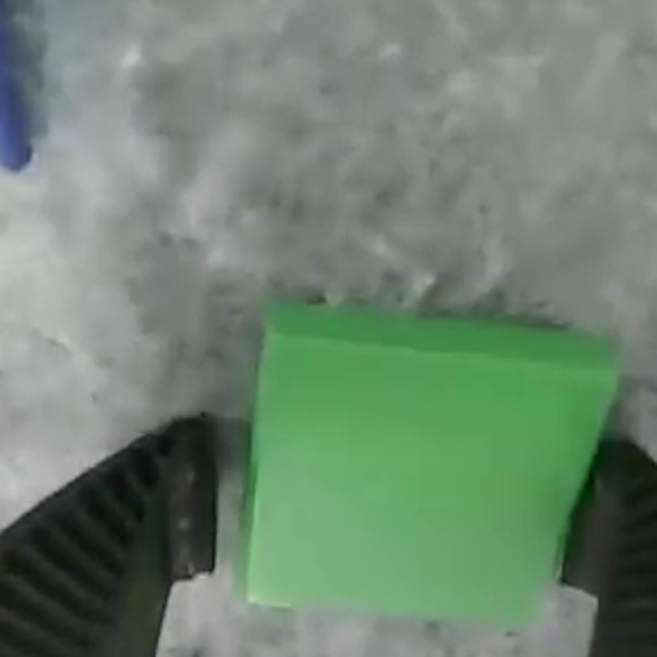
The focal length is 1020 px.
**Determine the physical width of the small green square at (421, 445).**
0.034 m

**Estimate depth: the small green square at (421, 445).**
0.106 m

